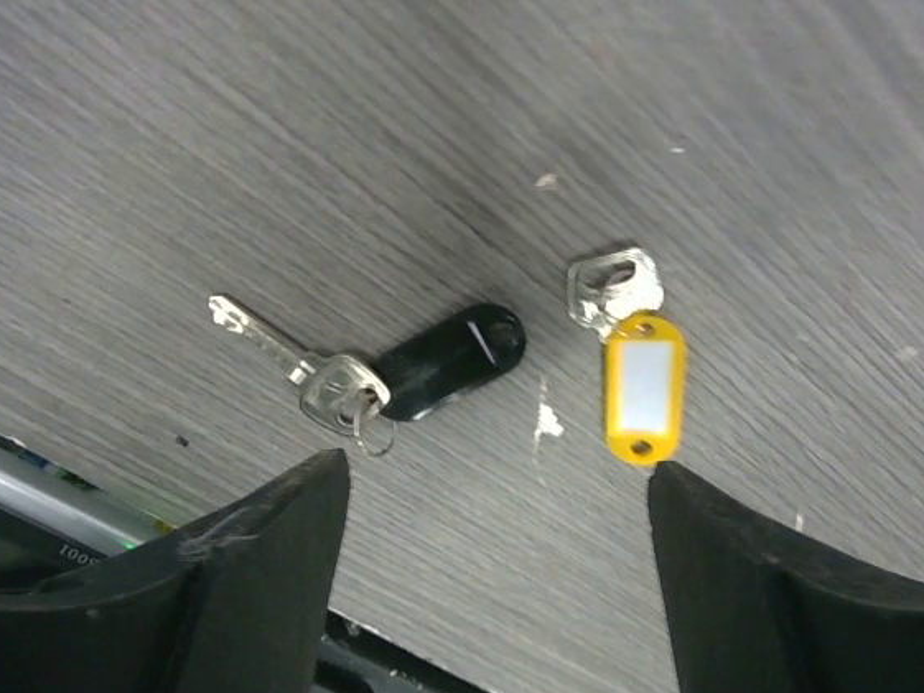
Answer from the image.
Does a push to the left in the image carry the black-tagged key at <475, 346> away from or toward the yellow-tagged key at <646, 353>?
away from
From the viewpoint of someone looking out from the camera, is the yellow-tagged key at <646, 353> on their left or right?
right
